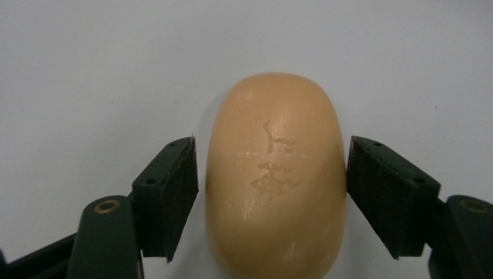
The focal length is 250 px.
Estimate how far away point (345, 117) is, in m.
0.129
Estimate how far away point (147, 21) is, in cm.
15.8
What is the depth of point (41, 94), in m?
0.145
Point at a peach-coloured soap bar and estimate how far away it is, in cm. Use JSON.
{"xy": [276, 183], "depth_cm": 8.2}
